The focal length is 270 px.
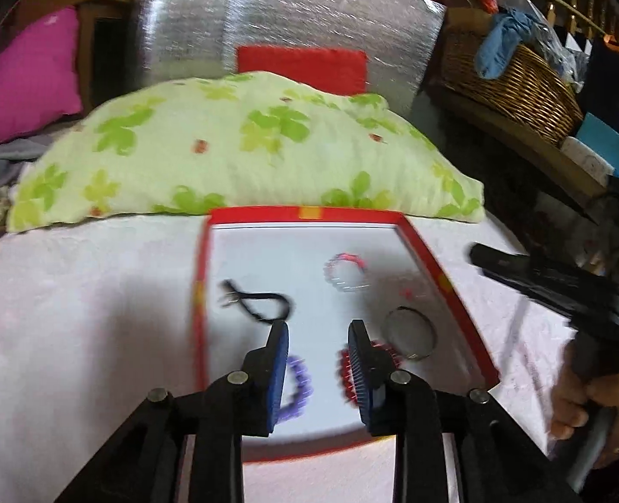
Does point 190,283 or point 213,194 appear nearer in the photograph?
point 190,283

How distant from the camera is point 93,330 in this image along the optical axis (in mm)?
182

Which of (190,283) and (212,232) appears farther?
(212,232)

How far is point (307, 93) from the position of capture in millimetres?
518

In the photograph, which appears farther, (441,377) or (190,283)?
(190,283)

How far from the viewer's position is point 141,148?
0.277m

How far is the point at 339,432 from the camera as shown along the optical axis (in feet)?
0.552

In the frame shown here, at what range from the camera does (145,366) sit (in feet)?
0.583

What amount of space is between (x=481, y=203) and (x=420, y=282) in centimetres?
28.6

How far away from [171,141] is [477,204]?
533 millimetres

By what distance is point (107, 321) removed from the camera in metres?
0.194

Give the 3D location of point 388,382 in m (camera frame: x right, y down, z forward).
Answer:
(0.024, 0.041, 0.072)

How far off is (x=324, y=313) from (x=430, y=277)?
0.153 metres

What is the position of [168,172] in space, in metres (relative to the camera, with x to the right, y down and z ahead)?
(-0.178, -0.100, 0.289)

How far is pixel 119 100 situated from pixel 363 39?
74.3 cm

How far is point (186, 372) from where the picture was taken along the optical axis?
0.609ft

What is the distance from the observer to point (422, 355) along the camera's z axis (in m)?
0.228

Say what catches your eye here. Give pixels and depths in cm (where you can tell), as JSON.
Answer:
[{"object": "thin metal bangle", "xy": [411, 331]}, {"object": "black cord", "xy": [260, 303]}, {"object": "green-leaf pillow", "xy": [238, 158], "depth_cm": 31.5}, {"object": "purple bead bracelet", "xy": [301, 385]}, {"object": "red-rimmed tray", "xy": [420, 252], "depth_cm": 33.1}]
